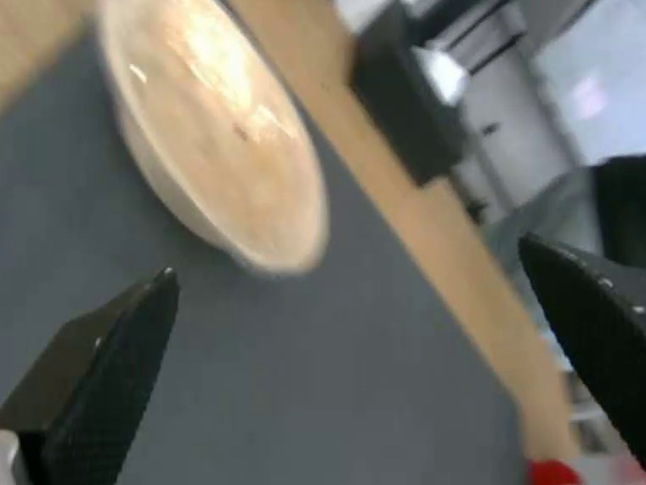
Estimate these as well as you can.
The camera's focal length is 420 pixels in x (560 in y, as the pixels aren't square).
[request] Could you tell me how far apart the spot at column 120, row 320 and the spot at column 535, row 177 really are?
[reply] 337 centimetres.
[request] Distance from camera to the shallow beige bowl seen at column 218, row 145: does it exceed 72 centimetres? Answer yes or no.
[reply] No.
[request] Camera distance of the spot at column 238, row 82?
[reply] 36 centimetres.
